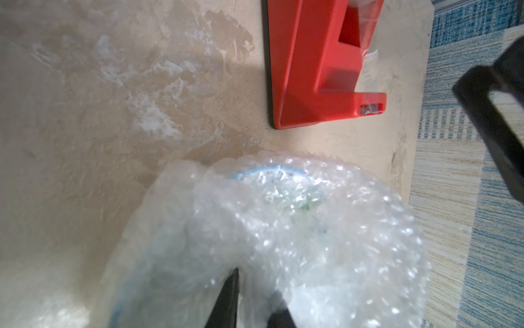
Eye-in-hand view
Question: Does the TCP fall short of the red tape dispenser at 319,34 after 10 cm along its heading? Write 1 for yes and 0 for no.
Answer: 0

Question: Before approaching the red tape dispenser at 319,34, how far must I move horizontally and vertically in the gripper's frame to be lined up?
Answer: 3.8 cm to the right, 10.1 cm up

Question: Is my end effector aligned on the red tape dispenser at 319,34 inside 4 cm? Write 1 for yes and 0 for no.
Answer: 0

